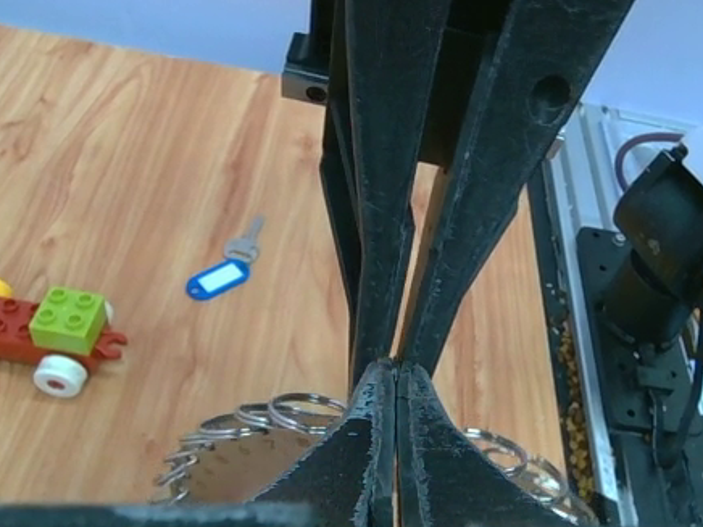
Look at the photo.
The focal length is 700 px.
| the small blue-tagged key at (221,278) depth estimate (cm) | 50.8 |
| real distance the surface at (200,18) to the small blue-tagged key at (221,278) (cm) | 34.7 |
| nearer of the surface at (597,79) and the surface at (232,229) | surface at (232,229) |
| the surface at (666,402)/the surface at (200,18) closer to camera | surface at (666,402) |
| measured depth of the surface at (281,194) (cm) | 58.3 |
